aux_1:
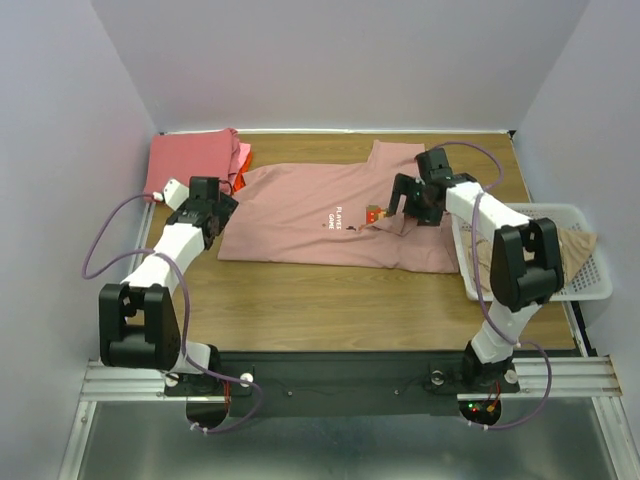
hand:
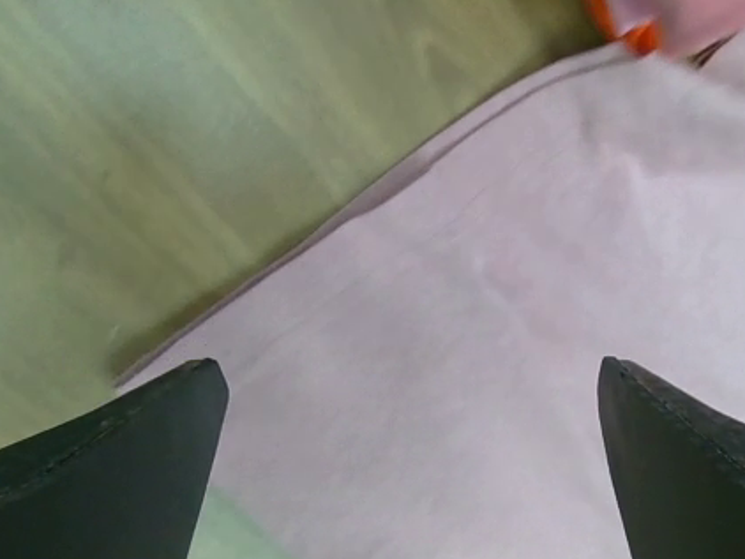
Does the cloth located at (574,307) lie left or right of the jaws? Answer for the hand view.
right
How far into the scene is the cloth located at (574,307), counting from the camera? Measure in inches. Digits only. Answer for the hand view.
11.0
